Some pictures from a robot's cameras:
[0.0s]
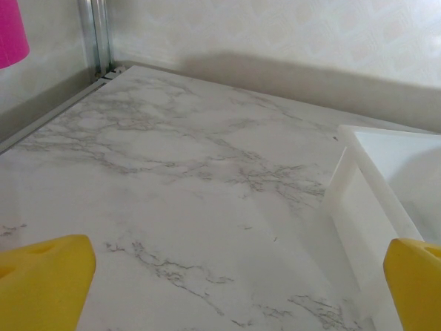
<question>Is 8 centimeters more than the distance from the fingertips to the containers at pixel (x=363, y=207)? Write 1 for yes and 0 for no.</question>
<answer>0</answer>
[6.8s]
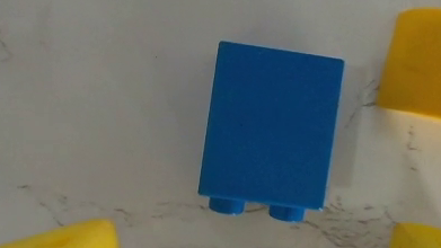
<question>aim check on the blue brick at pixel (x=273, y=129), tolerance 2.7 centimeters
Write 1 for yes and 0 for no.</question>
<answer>1</answer>
